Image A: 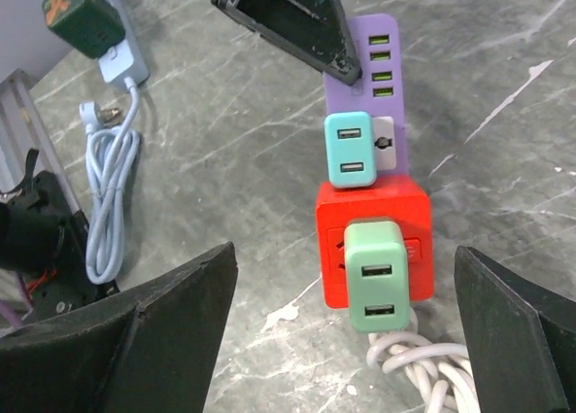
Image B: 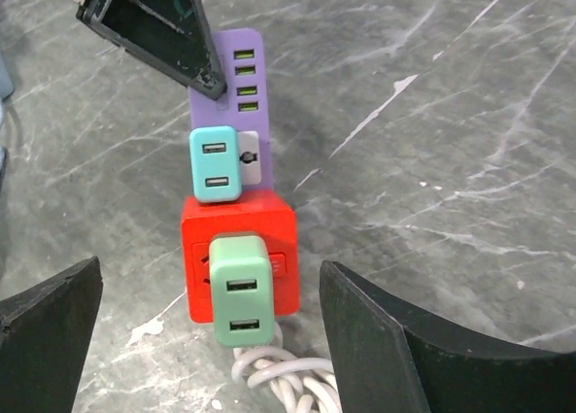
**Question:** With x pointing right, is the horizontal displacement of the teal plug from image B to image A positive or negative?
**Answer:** positive

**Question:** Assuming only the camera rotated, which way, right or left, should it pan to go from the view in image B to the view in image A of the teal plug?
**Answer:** left

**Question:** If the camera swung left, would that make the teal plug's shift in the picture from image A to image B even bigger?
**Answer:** no

